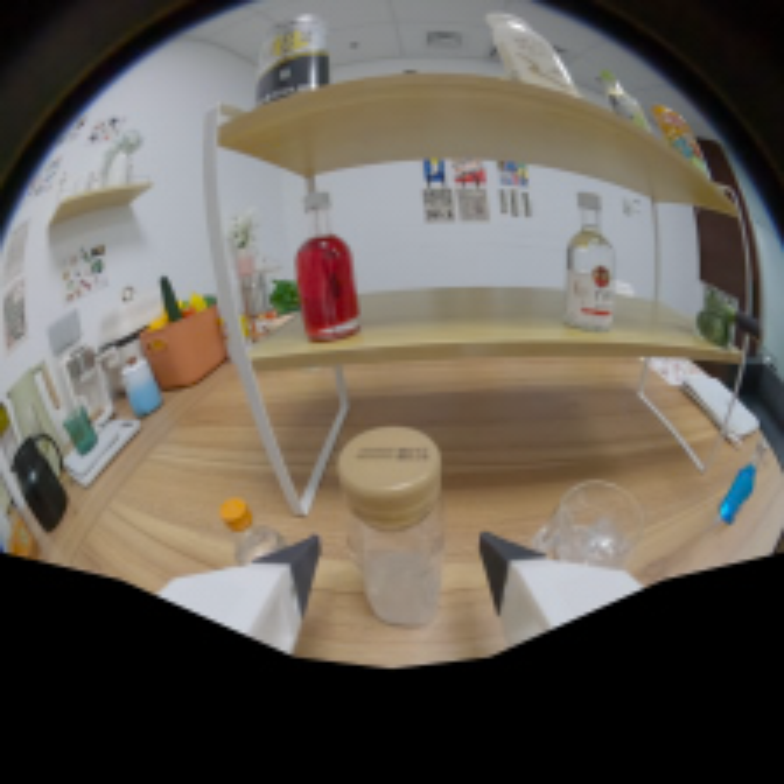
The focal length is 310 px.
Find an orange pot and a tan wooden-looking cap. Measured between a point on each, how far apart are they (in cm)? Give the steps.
Orange pot: pixel (183, 351), depth ~ 53.9 cm
Tan wooden-looking cap: pixel (390, 477), depth ~ 10.1 cm
Difference in the image plane ~ 46.0 cm
Depth difference = 53.9 - 10.1 = 43.8 cm
Total distance = sqrt(difference in the image plane**2 + depth difference**2) = sqrt(46.0**2 + 43.8**2) = 63.5 cm
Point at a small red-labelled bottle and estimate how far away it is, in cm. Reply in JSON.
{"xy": [323, 264], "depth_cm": 17.2}
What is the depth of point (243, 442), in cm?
37.8
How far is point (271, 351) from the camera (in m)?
0.192
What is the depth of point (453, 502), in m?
0.265
